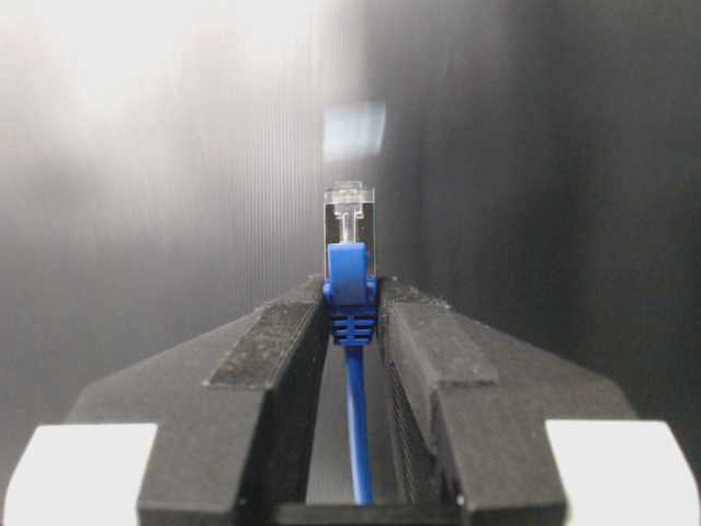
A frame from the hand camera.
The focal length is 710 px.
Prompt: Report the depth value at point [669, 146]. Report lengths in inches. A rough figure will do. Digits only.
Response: 9

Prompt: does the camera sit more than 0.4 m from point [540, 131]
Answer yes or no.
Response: No.

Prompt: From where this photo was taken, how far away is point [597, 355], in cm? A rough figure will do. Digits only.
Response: 21

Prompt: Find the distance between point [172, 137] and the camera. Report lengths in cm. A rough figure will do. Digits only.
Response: 24

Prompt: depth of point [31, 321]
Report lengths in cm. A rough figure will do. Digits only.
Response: 23

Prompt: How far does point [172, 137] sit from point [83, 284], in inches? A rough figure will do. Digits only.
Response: 2

